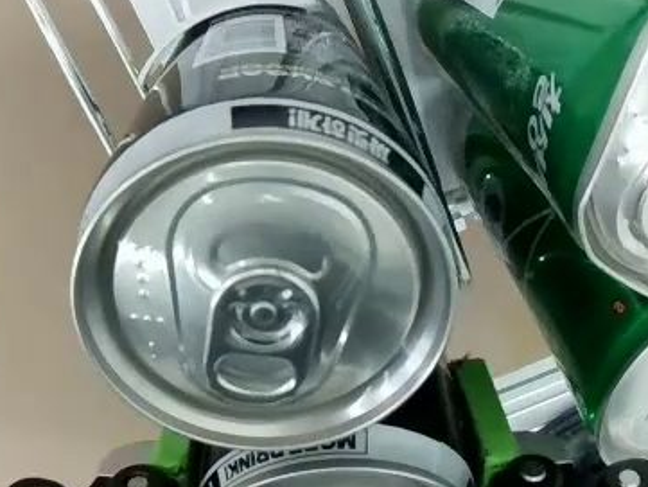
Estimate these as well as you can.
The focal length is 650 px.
Question: Tell me which of the spot at pixel (137, 301) and the spot at pixel (589, 412) sits nearer to the lens.
Answer: spot at pixel (137, 301)

Question: How long would a straight line from the spot at pixel (411, 200) to the spot at pixel (492, 455) be (centimetres)? Leave out the unit.
Answer: 5.4

Question: What distance is the spot at pixel (151, 142) from the camera at (centimetres)? Leave out the unit.
Answer: 8.0

